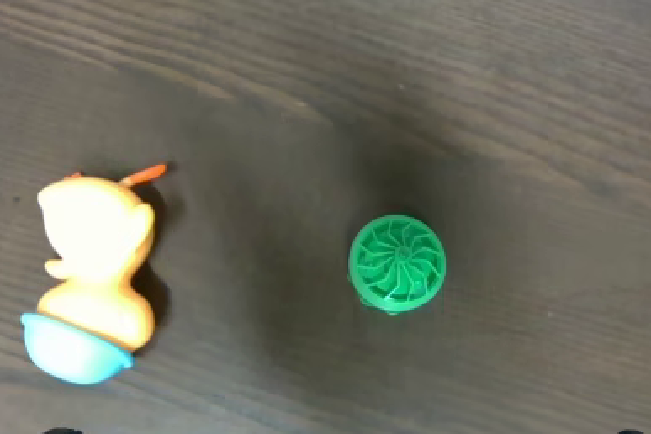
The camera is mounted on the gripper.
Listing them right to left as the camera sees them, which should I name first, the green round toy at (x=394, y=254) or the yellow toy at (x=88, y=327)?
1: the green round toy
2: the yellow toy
1: the green round toy
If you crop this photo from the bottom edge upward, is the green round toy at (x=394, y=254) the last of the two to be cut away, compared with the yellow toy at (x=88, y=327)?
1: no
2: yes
2: yes
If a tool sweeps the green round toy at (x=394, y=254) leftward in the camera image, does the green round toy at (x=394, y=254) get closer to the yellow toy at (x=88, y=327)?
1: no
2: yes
2: yes
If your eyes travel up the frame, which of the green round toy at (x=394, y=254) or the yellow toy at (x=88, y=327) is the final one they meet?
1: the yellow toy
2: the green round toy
2: the green round toy
